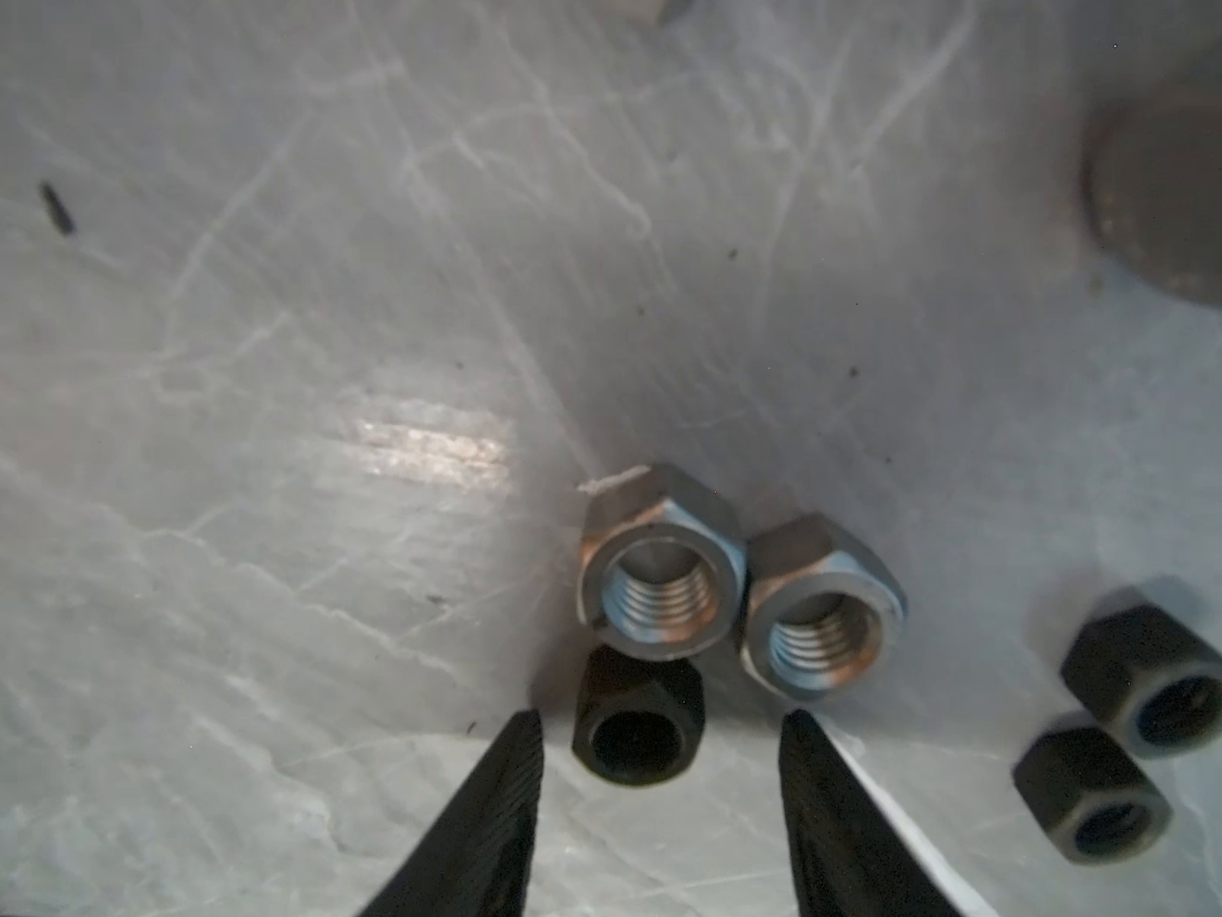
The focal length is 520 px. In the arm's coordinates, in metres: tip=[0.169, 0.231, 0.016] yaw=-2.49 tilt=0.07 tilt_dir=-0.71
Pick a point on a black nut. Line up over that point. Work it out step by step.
Black nut: at (638, 734)
Spot straight below the gripper: (655, 738)
Gap right in the image ≈ -0.002 m
Gap up in the image ≈ 0.005 m
Image right, in the arm's axes = (cos(yaw), sin(yaw)) = (cos(-2.49), sin(-2.49)) = (-0.795, -0.606)
Image up, in the arm's axes = (-sin(yaw), cos(yaw)) = (0.606, -0.795)
Move = gap right * image right + gap up * image up = -0.002 * (-0.795, -0.606) + 0.005 * (0.606, -0.795) = (0.005, -0.003) m
Goal = tip + move = (0.169, 0.231) + (0.005, -0.003) = (0.174, 0.228) m
Distance to move = sqrt(0.005^2 + (-0.003)^2) = 0.006 m
Already lined up (within 0.02 m)? 0.006 < 0.02, so yes
